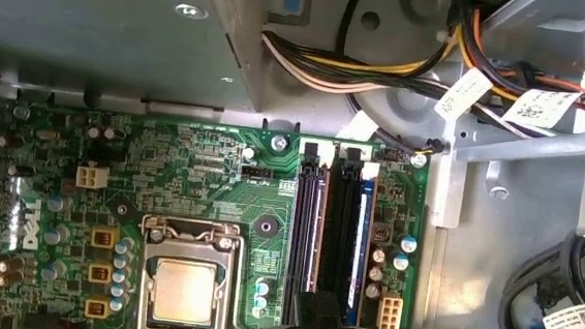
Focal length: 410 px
> If this photo were mirrored left to right, would the square silver processor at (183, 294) end up on the right half?
yes
> Suppose a fan blew on the square silver processor from the side that faces the centre of the picture. Which way would it get pushed, right or left?
left
